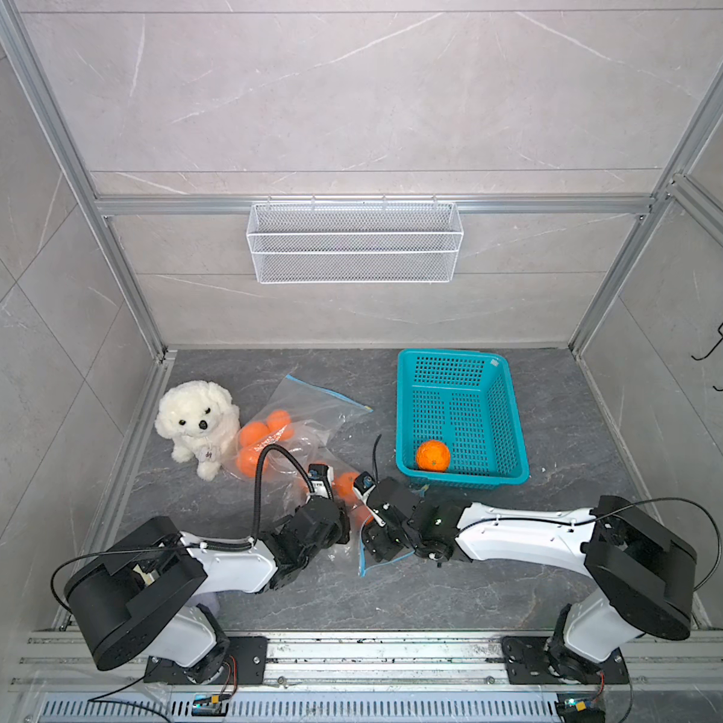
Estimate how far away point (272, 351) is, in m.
1.231
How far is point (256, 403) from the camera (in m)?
1.101
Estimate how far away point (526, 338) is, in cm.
125.4
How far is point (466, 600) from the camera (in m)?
0.814
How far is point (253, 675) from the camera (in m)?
0.735
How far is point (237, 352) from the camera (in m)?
1.231
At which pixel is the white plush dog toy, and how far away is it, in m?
(202, 419), 0.862 m
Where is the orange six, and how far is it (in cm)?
(276, 419), 100.5 cm
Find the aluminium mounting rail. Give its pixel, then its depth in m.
(448, 662), 0.762 m
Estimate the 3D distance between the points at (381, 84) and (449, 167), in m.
0.207
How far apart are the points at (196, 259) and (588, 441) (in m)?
1.030
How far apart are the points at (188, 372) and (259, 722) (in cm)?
80.2
